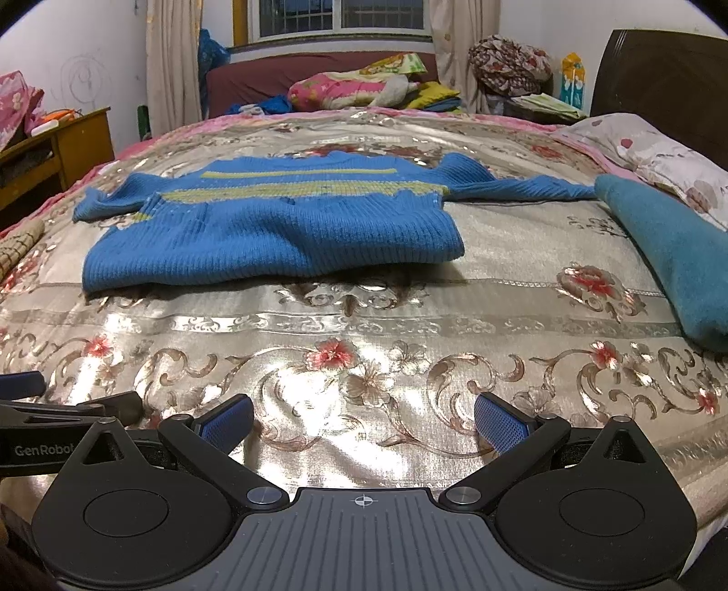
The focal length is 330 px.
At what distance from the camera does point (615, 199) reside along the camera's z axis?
0.345 metres

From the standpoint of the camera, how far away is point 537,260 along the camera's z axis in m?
0.274

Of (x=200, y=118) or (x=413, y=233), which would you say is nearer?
(x=413, y=233)

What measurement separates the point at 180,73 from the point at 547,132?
227.2cm

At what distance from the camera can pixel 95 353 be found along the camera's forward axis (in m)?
0.190

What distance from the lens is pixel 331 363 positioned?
18.6 cm

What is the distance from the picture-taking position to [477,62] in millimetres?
1538

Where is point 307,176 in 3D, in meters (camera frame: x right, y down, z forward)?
(-0.074, -0.176, 0.410)

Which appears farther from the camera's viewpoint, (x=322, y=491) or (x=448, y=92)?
(x=448, y=92)

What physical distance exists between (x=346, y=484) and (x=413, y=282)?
0.505 feet

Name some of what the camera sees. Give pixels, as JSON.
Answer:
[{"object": "floral pillow", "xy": [646, 150]}, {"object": "wooden desk", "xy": [59, 141]}, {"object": "teal folded cloth", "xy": [674, 255]}]

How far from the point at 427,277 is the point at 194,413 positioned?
0.185 meters

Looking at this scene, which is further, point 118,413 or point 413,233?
point 413,233

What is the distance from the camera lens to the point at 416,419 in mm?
160

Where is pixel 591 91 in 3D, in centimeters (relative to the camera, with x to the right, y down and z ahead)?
(123.6, -121.3, 124.6)

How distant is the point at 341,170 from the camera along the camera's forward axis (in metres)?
0.436

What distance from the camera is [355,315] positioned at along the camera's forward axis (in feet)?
0.717

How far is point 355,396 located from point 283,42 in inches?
102.30
